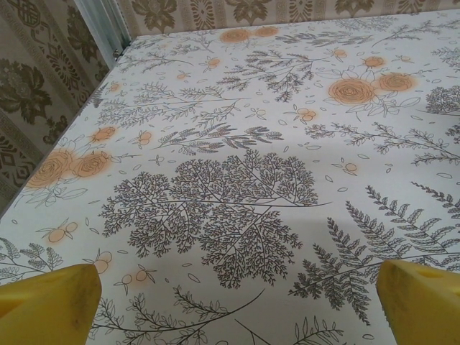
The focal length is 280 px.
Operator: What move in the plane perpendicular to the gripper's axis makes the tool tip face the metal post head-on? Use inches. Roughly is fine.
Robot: 7 inches to the left, 3 inches up
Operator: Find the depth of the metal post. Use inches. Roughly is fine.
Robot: 16 inches
